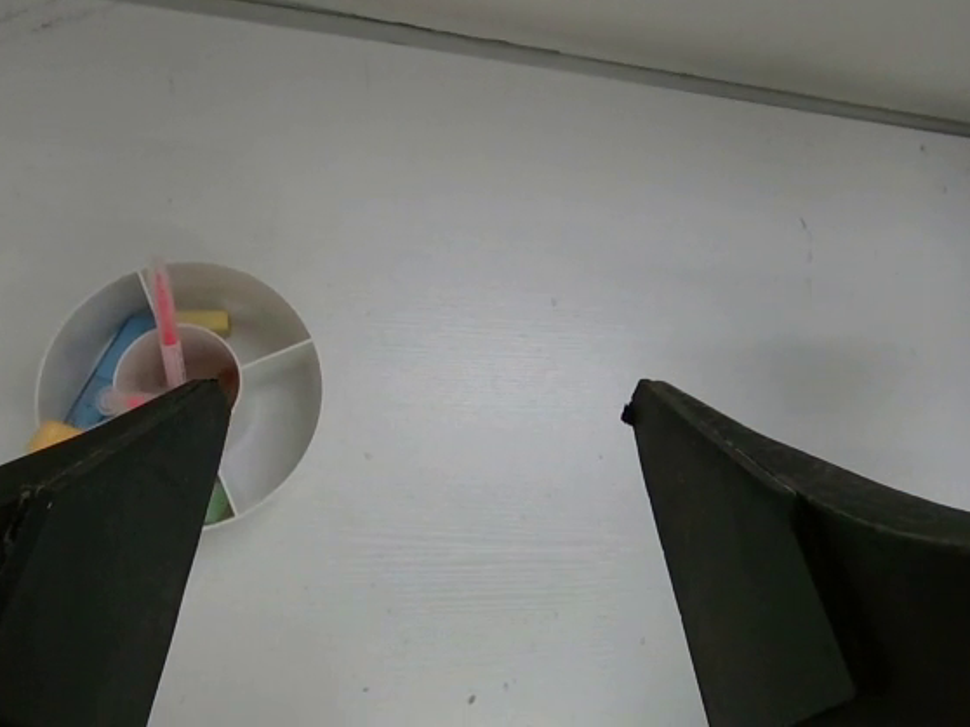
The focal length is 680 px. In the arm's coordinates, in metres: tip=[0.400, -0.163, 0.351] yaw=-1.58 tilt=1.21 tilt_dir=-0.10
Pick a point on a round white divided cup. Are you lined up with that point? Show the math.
Round white divided cup: at (280, 414)
Where the gripper would land if lowered straight down: (330, 490)
Offset right in the picture ≈ -0.035 m
Offset up in the picture ≈ 0.039 m
Picture right, in the arm's axes = (cos(yaw), sin(yaw)) = (cos(-1.58), sin(-1.58)) = (-0.009, -1.000)
Picture up, in the arm's axes = (-sin(yaw), cos(yaw)) = (1.000, -0.009)
Move = offset right × picture right + offset up × picture up = -0.035 × (-0.009, -1.000) + 0.039 × (1.000, -0.009) = (0.039, 0.035) m
Target = tip + move = (0.400, -0.163) + (0.039, 0.035) = (0.439, -0.128) m
Distance to move = √(0.039² + 0.035²) = 0.052 m
Lined up (within 0.02 m)? 0.052 ≥ 0.02, so no
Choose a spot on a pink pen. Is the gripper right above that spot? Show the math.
Pink pen: at (166, 327)
Where the gripper would land if lowered straight down: (330, 490)
Offset right in the picture ≈ -0.094 m
Offset up in the picture ≈ 0.070 m
Picture right, in the arm's axes = (cos(yaw), sin(yaw)) = (cos(-1.58), sin(-1.58)) = (-0.009, -1.000)
Picture up, in the arm's axes = (-sin(yaw), cos(yaw)) = (1.000, -0.009)
Move = offset right × picture right + offset up × picture up = -0.094 × (-0.009, -1.000) + 0.070 × (1.000, -0.009) = (0.071, 0.093) m
Target = tip + move = (0.400, -0.163) + (0.071, 0.093) = (0.471, -0.070) m
Distance to move = √(0.071² + 0.093²) = 0.117 m
Lined up (within 0.02 m)? 0.117 ≥ 0.02, so no
